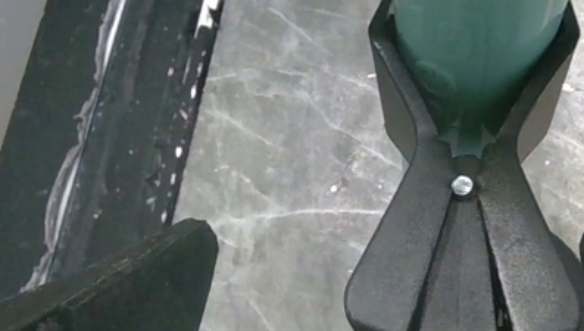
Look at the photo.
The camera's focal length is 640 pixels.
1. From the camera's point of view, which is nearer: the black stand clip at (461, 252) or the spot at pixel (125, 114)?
The black stand clip at (461, 252)
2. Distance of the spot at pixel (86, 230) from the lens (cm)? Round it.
39 cm
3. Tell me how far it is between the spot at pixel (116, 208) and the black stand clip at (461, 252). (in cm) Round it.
31 cm
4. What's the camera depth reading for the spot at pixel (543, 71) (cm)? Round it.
12 cm
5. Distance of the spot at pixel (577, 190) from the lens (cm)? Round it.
31 cm
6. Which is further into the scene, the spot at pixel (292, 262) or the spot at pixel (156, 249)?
The spot at pixel (292, 262)
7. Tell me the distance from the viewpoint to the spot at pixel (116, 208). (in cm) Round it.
39 cm
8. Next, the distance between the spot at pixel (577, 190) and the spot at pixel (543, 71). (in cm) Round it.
21 cm
